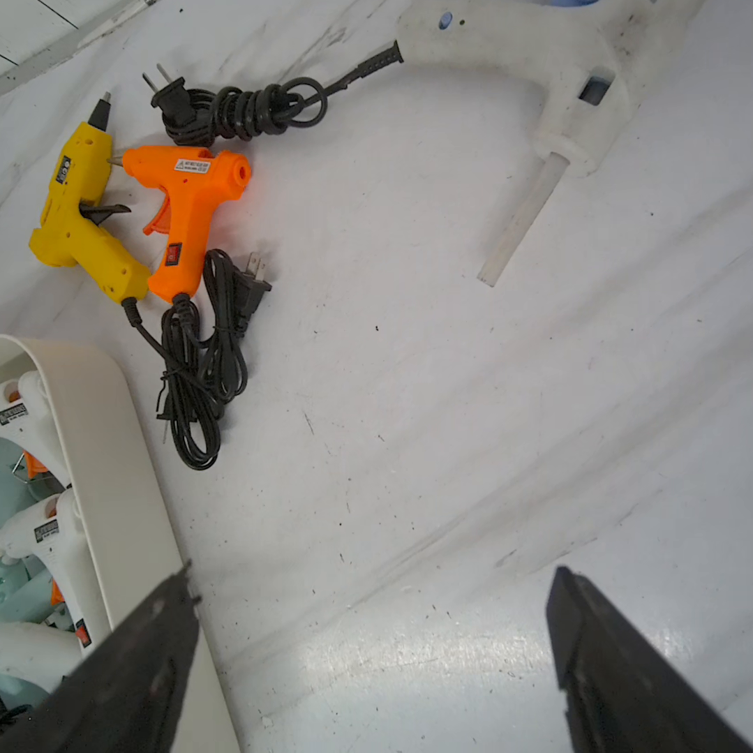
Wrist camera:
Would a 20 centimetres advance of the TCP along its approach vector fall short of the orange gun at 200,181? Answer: yes
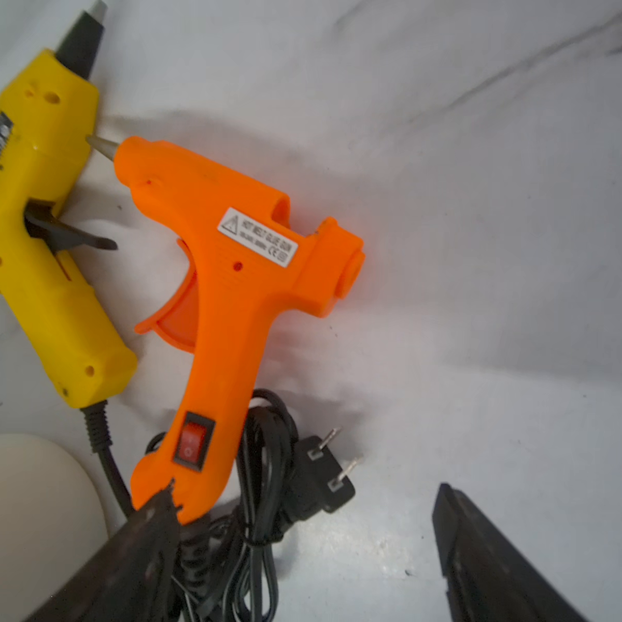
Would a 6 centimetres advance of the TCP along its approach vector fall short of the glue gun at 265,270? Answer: no
